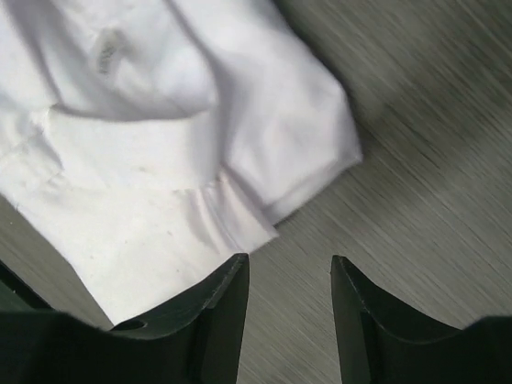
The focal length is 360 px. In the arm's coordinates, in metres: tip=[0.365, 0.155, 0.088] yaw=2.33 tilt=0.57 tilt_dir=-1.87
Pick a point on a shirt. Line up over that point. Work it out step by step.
Shirt: at (137, 137)
Going straight down, the gripper lands at: (327, 206)
Error right in the image ≈ -0.100 m
Error up in the image ≈ 0.040 m
Image right, in the arm's axes = (cos(yaw), sin(yaw)) = (cos(2.33), sin(2.33)) = (-0.688, 0.725)
Image up, in the arm's axes = (-sin(yaw), cos(yaw)) = (-0.725, -0.688)
Move = error right × image right + error up × image up = -0.100 × (-0.688, 0.725) + 0.040 × (-0.725, -0.688) = (0.040, -0.100) m
Target = tip + move = (0.365, 0.155) + (0.040, -0.100) = (0.405, 0.055) m
Distance to move = √(0.040² + (-0.100)²) = 0.108 m
Lined up to begin with (within 0.02 m)? 0.108 ≥ 0.02, so no
